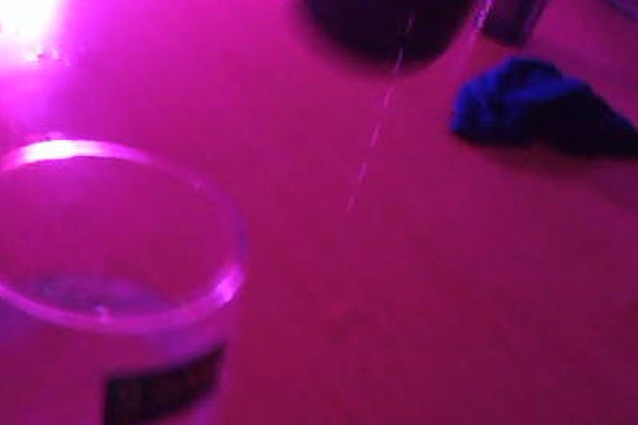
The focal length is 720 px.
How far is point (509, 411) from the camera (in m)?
0.43
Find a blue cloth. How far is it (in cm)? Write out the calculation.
Location: (548, 107)
Edges: (456, 95), (622, 114)
Size in the image = √((622 - 456)² + (114 - 95)²) = 167 px
Real size ≈ 16.2 cm
Depth = focal length · real size / size in the image = 720 · 16.2 / 167 = 69.8 cm
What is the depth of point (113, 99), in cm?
60.5
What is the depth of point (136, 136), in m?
0.57
